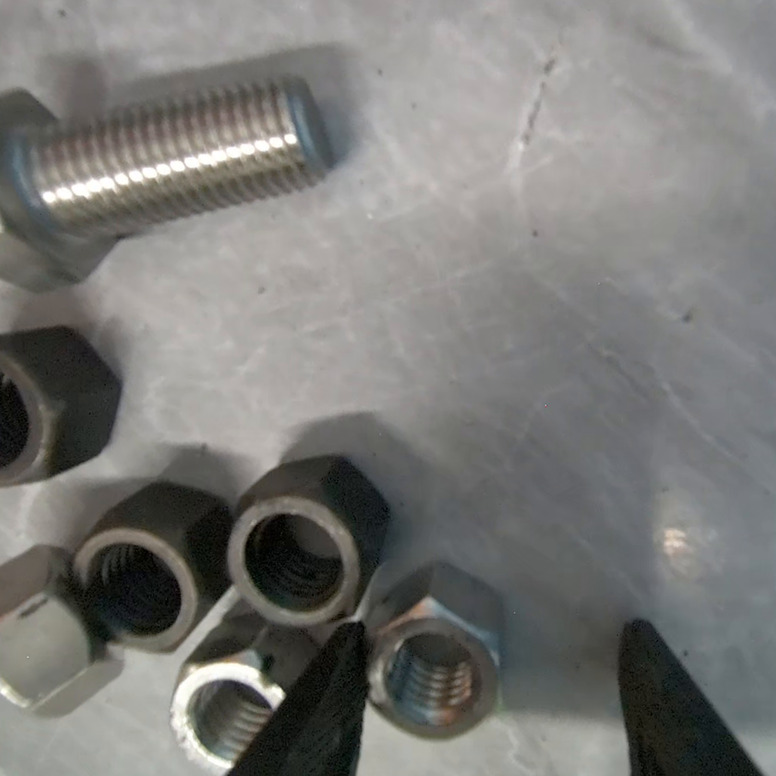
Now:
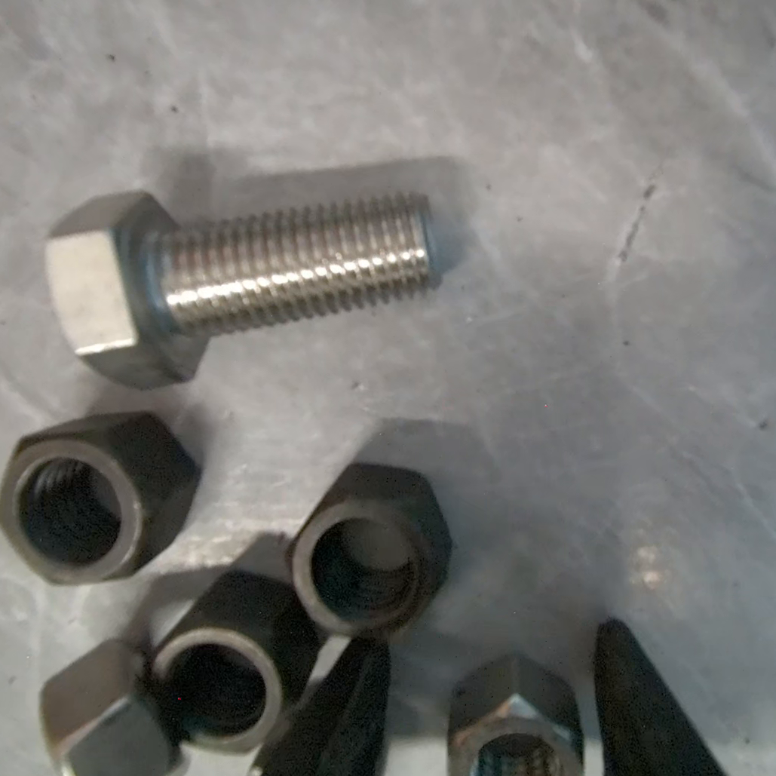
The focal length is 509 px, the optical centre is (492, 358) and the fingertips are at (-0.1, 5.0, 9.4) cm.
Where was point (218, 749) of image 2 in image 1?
[142, 648]
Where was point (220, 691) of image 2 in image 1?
[141, 592]
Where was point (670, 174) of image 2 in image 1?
[570, 44]
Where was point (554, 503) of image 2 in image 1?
[470, 407]
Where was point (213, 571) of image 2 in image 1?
[141, 482]
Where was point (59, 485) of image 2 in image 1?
out of view
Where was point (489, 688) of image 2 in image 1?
[409, 592]
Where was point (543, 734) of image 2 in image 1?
[456, 634]
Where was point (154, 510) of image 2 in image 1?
[62, 412]
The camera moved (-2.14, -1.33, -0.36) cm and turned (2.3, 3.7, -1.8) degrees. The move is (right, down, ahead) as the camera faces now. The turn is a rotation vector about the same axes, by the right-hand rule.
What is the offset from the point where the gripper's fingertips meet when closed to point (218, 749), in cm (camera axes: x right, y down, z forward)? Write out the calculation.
Same point in image 1: (142, 648)
Lens distortion: small
Corrected for the turn = (142, 648) rotated by (-2.3, -3.7, 1.8) degrees = (71, 679)
Disparity in x = 71 - 218 = -147 px
Pixels from centre = 71 - 492 = -421 px
Depth = (focal length · move right - pixels from centre · move ahead) / disparity = (509 · (-2.14) - (-421) · (-0.36)) / (-147) = (-1089.26 - 151.56) / (-147) = -1240.82 / (-147) = 8.4 cm
Right of the camera ≈ -4.6 cm
Down from the camera ≈ 6.1 cm
From the fingertips = (right, down, depth) - fingertips = (-4.6, 6.1, 8.4) - (-0.1, 5.0, 9.4) = (-4.5, 1.1, -1.0) cm
Is that point where the fingertips would close? maybe
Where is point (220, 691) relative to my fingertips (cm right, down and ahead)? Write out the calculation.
Same point in image 1: (141, 592)
Lens distortion: small
Corrected for the turn = (141, 592) rotated by (-2.3, -3.7, 1.8) degrees = (74, 617)
Disparity in x = 74 - 220 = -146 px
Pixels from centre = 74 - 492 = -418 px
Depth = (focal length · move right - pixels from centre · move ahead) / disparity = (509 · (-2.14) - (-418) · (-0.36)) / (-146) = (-1089.26 - 150.48) / (-146) = -1239.74 / (-146) = 8.5 cm
Right of the camera ≈ -4.5 cm
Down from the camera ≈ 5.2 cm
From the fingertips = (right, down, depth) - fingertips = (-4.5, 5.2, 8.5) - (-0.1, 5.0, 9.4) = (-4.4, 0.2, -0.9) cm
Is that point where the fingertips would close? maybe
